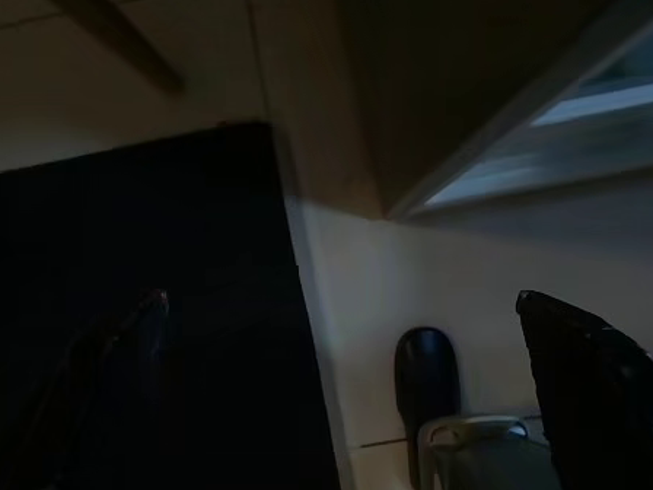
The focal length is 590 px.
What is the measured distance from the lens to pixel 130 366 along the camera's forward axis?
8.9 cm

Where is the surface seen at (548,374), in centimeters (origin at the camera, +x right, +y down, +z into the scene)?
(3.8, 2.2, 10.2)

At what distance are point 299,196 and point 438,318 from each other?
0.19 meters

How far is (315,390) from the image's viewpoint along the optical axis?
23.46 inches

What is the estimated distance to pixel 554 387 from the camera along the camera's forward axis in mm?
99

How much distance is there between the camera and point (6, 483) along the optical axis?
6.4 cm

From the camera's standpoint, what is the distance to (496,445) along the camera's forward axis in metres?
0.32

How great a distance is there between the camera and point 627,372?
79 millimetres

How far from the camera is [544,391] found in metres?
0.11

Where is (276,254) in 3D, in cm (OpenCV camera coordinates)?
(-5.3, 1.0, 60.5)

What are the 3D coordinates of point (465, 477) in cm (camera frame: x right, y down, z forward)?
(7.1, 11.9, 30.2)

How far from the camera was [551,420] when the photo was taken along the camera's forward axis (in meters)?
0.10

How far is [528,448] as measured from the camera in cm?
31.3
